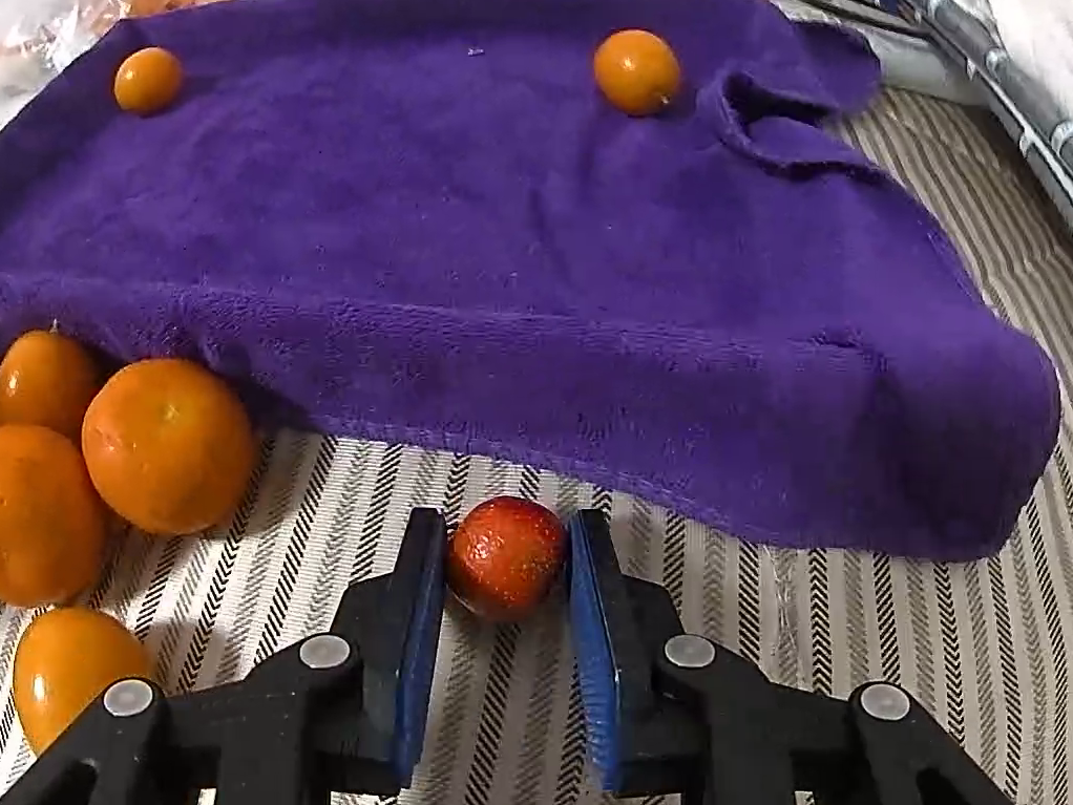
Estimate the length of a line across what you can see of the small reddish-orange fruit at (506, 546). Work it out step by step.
Physical span ≈ 2.2 cm
Opposite edges: (489, 619), (519, 498)
Apparent span = √((519 − 489)² + (619 − 498)²) = 125 px
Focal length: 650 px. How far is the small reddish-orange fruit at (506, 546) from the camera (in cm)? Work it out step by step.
Distance = focal length × physical span ÷ apparent span = 650 × 2.2 ÷ 125 = 11.4 cm
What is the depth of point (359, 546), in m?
0.131
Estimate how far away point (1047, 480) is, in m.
0.123
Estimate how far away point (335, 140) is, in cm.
22.4
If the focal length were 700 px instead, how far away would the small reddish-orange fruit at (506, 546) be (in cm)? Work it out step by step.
Distance = focal length × physical span ÷ apparent span = 700 × 2.2 ÷ 125 = 12.3 cm
